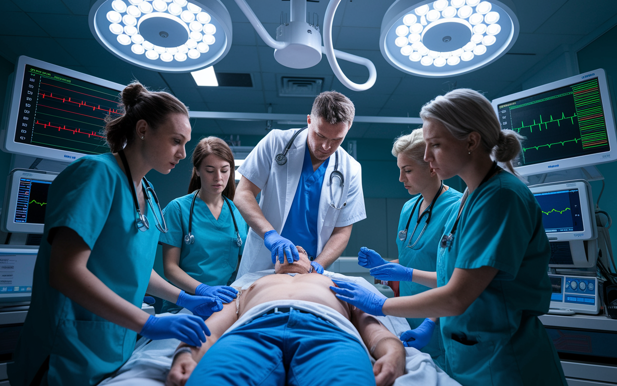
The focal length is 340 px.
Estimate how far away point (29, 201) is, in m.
1.671
